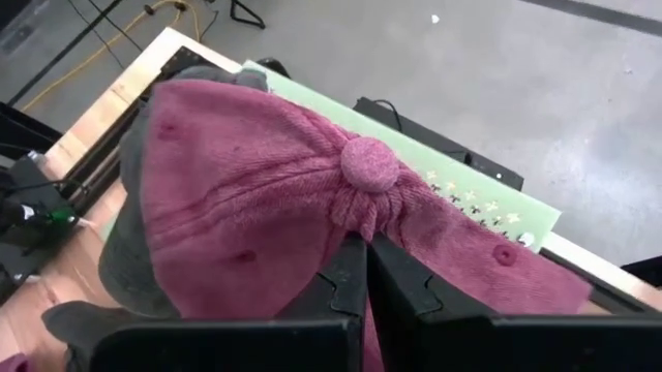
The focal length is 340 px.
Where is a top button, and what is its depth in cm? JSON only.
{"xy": [368, 160], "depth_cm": 10.9}
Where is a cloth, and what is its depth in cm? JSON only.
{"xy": [265, 181], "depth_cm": 11.3}
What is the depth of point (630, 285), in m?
0.314
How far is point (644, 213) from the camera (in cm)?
106.7
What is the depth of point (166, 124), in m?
0.125
